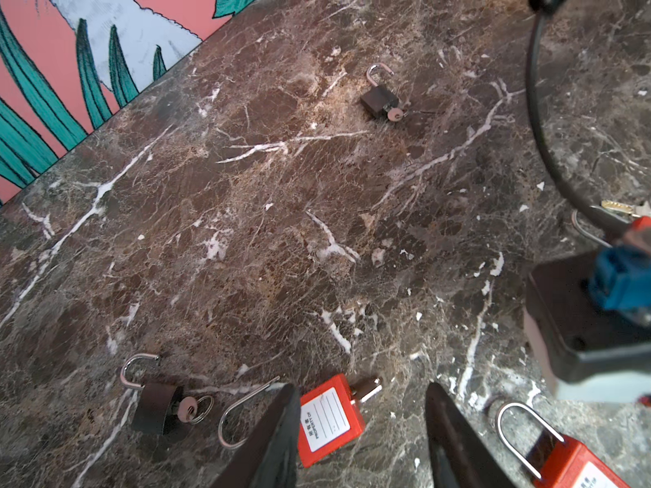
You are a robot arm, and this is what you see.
Pushing the small dark padlock located at (380,100) to the red plastic padlock located at (333,424) moves it, in depth from the camera, closer
On the horizontal axis of the image, the gripper is positioned relative to the red plastic padlock located at (333,424) on the right.
To line up with the small dark padlock located at (380,100), the gripper should sidestep right.
In this shot, the vertical image direction of the small dark padlock located at (380,100) with respect to the red plastic padlock located at (333,424) is up.
